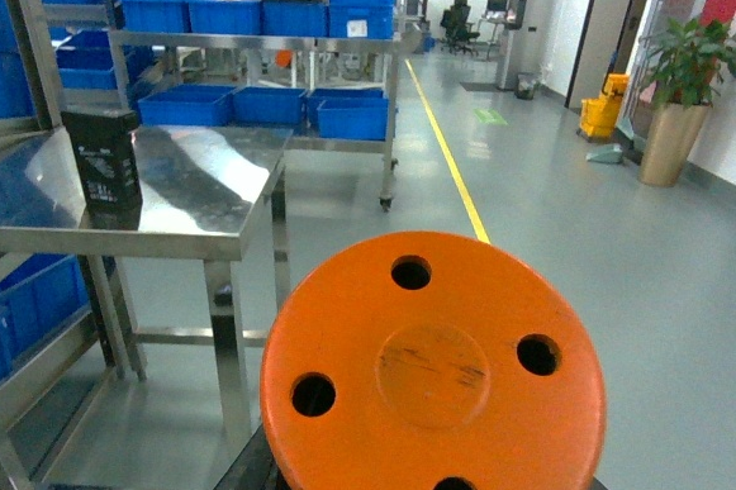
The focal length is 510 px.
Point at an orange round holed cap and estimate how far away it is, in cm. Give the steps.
Position in the image: (433, 404)
Opposite edges: (261, 381), (604, 421)
Size in pixels = √((604 − 261)² + (421 − 381)²) = 345 px
True size ≈ 4.4 cm
Depth = focal length × true size / size in pixels = 510 × 4.4 / 345 = 6.5 cm
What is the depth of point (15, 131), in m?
1.100
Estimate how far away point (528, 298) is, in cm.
6.6
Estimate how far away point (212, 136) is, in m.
1.124
